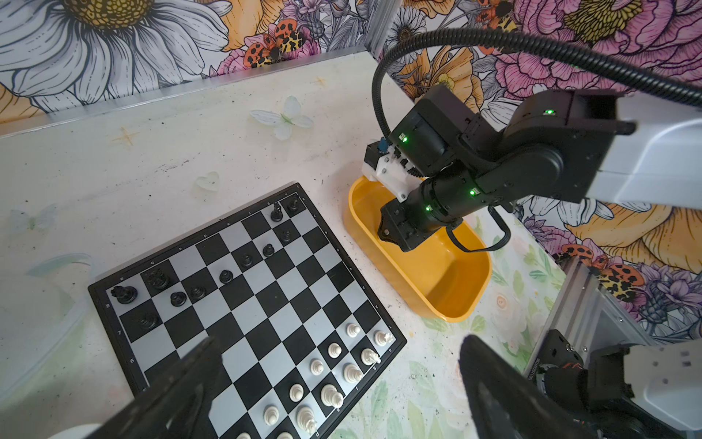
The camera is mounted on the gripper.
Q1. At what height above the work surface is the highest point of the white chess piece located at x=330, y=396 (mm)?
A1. 61mm

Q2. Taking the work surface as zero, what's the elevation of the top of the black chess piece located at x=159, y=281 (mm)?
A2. 34mm

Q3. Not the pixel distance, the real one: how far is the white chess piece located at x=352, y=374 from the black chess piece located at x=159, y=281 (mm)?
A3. 255mm

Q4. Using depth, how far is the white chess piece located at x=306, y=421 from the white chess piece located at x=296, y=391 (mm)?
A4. 31mm

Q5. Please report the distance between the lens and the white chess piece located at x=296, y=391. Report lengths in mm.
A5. 285mm

